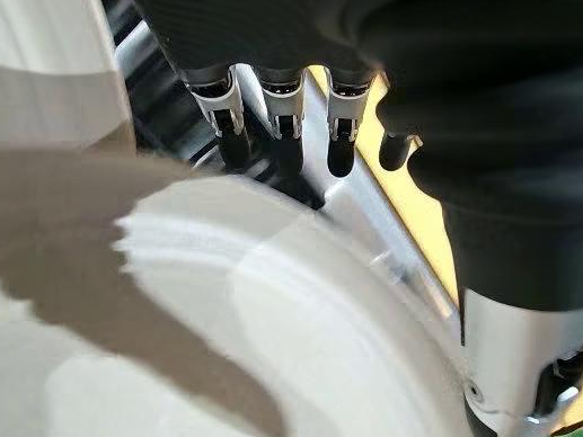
How far does point (x=254, y=388) lie from the point of view of this shot (centimeters)?
Answer: 12.2
How far does point (x=187, y=374) lie from the point of view of this shot (centimeters)?
Answer: 12.0
How far does point (x=155, y=335) lie from the point of view of this shot (centimeters)?
Answer: 12.2
How far does point (x=489, y=302) lie from the point of view of this shot (centimeters)?
Answer: 6.6
How far does point (x=556, y=301) lie from the point of view of this shot (centimeters)?
Answer: 5.9
How far does point (x=236, y=10) lie from the point of view of this shot (centimeters)?
Answer: 7.2
Can you measure point (x=187, y=374) to point (x=236, y=10) (centimeters)?
Answer: 10.8
